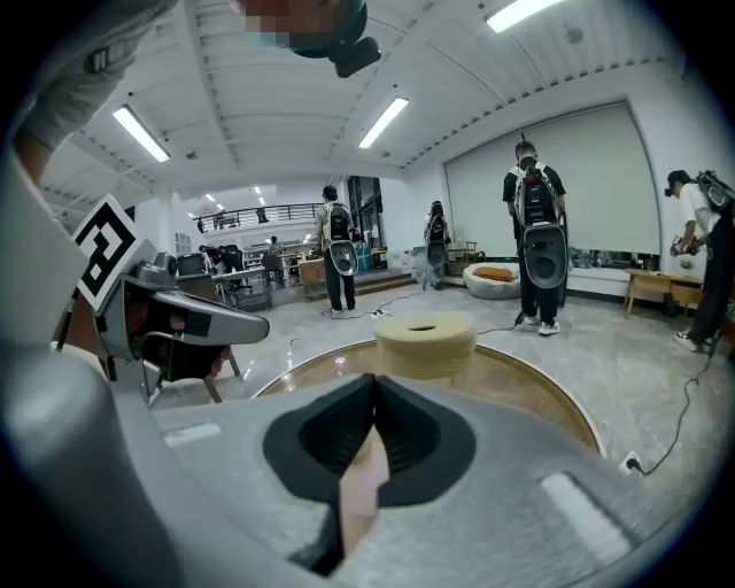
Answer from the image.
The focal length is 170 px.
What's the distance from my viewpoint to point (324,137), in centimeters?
About 251.4 cm.
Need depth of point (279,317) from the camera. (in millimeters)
Roughly 2581 mm.
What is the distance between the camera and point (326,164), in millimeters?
About 3399 mm from the camera.
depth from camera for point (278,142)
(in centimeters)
236.7 cm or so.
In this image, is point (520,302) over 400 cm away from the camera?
no
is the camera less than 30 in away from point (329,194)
no
